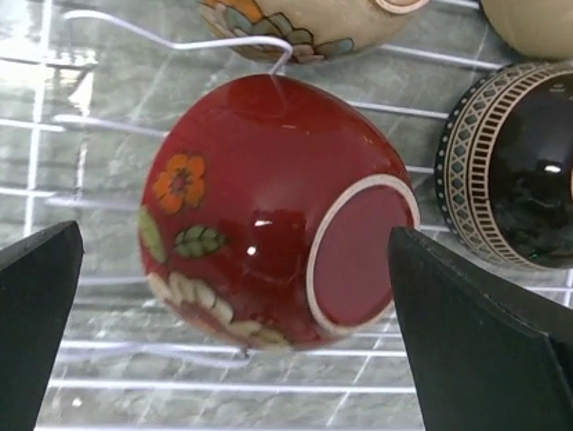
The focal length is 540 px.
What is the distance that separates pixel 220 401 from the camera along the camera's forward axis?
313mm

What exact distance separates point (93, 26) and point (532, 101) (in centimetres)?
21.2

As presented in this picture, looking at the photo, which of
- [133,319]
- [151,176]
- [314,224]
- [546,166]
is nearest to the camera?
[314,224]

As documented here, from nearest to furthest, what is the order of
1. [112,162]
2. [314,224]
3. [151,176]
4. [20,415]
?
[20,415], [314,224], [151,176], [112,162]

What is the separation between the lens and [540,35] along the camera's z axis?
0.270m

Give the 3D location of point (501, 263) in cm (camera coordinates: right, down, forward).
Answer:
(11.1, 2.4, 29.0)

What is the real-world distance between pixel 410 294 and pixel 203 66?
0.181 meters

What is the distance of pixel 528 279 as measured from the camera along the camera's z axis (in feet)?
1.155

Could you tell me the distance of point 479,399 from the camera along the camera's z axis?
0.095 meters

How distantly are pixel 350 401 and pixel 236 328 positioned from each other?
16.8cm

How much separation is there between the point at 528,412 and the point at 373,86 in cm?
24.0

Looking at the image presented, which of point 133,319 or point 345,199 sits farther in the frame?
point 133,319

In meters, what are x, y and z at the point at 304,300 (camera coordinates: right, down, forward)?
(0.006, 0.027, 0.181)

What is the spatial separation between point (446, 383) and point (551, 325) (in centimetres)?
3.2

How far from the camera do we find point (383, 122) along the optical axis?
0.304 meters

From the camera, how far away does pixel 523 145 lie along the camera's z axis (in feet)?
0.826

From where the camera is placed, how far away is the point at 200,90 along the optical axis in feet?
0.895

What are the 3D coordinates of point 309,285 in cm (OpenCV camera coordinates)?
(0.7, 2.2, 18.0)

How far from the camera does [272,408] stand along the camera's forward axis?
0.323m

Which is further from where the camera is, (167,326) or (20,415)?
(167,326)

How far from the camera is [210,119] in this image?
19.5 cm

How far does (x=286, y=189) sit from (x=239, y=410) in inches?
7.26
